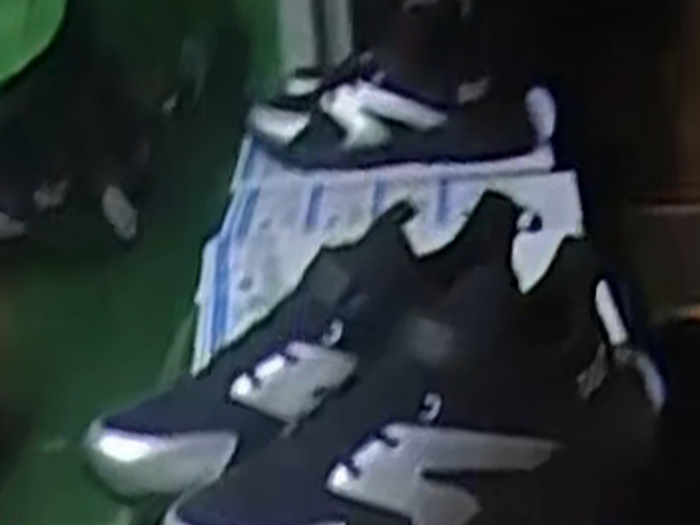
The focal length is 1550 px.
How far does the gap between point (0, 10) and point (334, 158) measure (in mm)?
268

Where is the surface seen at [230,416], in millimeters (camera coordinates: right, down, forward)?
(-59, 76, 766)

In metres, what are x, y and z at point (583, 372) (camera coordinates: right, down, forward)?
(0.112, 0.053, 0.738)

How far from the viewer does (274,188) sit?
46.14 inches

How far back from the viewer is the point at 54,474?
0.88 metres

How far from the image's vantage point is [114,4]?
3.841 ft

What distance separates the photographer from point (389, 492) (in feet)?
2.29

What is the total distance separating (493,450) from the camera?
2.359ft

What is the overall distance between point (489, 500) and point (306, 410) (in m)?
0.10

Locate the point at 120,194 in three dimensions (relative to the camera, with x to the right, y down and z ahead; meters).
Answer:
(-0.165, -0.048, 1.125)

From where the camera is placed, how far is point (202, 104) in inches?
48.43

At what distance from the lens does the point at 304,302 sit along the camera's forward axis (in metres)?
0.80

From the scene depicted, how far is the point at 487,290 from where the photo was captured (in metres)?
0.75

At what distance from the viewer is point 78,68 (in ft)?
3.90
